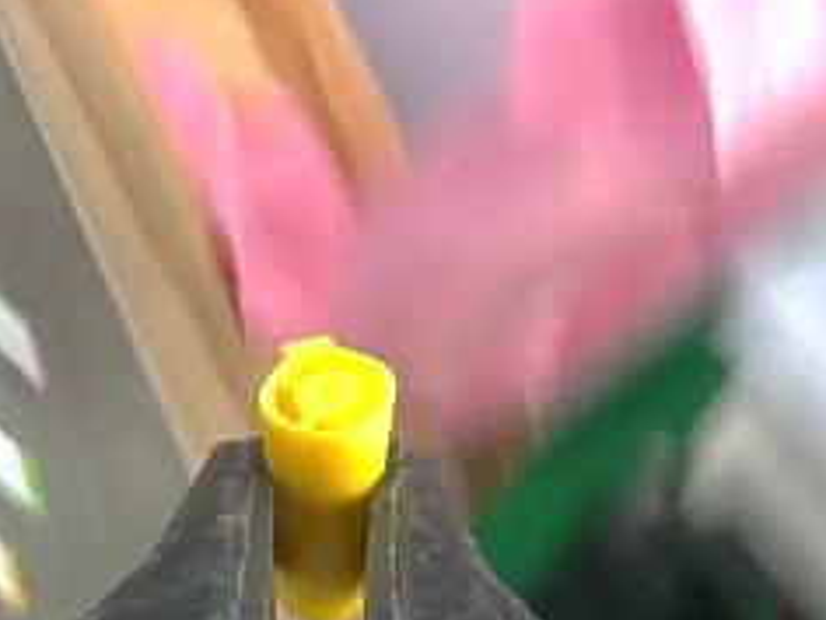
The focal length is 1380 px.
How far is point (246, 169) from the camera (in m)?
0.671
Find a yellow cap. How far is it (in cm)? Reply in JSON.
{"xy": [330, 432], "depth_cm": 12.5}
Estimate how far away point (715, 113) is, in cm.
35.1
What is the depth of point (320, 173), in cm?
74.0
